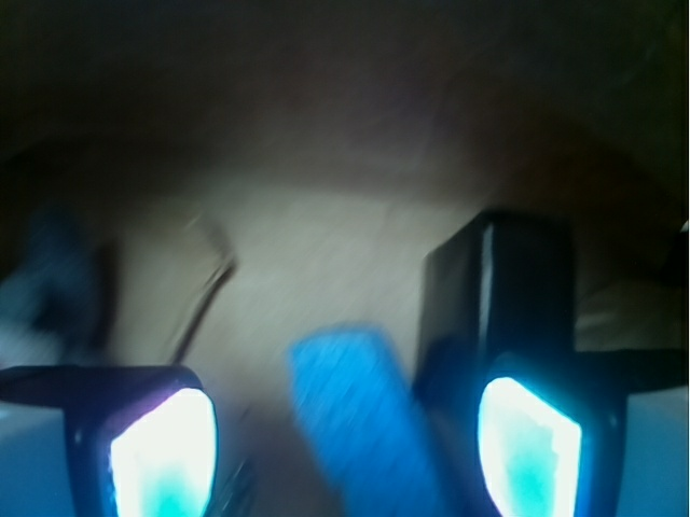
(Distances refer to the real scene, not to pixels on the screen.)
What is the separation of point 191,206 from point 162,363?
0.177 ft

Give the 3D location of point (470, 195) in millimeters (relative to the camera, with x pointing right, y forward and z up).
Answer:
(46, 113, 22)

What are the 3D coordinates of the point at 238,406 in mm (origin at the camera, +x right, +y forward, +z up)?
(-28, 110, -45)

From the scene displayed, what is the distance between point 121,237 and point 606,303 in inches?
6.36

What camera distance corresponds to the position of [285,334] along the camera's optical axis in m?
0.114

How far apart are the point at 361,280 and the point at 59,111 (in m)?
0.111

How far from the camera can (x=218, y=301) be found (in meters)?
0.118

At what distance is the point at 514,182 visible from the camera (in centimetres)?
10.8

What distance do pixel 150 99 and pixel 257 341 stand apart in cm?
8.4

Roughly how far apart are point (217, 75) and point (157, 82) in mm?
19

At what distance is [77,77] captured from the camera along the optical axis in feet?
0.316

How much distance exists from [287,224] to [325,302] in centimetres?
2.9

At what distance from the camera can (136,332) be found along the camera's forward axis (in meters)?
0.116

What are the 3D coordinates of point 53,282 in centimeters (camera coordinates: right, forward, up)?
(-7.4, 9.2, -0.5)

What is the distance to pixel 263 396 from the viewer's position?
111 millimetres

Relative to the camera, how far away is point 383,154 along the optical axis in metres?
0.113

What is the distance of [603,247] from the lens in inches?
4.12

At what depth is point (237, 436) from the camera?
10.8 cm
